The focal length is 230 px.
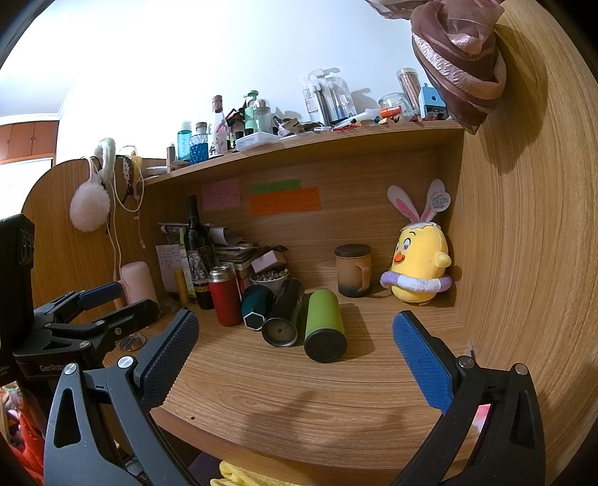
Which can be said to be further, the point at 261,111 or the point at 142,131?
the point at 142,131

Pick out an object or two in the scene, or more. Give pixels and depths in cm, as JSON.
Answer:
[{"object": "black cup", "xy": [286, 314], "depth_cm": 40.0}, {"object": "teal cup", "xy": [256, 308], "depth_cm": 44.7}, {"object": "green cup", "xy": [324, 323], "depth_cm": 33.8}, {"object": "brown lidded mug", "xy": [352, 268], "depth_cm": 52.4}]

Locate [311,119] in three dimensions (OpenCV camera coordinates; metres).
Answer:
(0.046, -0.331, 0.523)

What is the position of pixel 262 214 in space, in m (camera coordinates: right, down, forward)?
(-0.094, -0.102, 0.667)

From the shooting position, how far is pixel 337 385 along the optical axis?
281mm

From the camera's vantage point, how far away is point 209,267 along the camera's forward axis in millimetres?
554

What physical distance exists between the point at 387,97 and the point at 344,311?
47.7cm

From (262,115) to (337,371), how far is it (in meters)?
0.557

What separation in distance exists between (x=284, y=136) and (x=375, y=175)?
10.56 inches

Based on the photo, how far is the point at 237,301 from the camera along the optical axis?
483mm

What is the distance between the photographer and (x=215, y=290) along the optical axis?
459mm

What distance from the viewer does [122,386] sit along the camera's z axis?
0.050 metres

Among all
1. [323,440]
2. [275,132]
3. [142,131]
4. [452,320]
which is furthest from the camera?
[142,131]

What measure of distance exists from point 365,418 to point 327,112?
61.8cm

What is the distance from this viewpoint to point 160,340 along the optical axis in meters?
0.081

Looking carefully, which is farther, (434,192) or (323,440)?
(434,192)

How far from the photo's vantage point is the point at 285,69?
1.787ft

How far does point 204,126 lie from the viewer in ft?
1.573
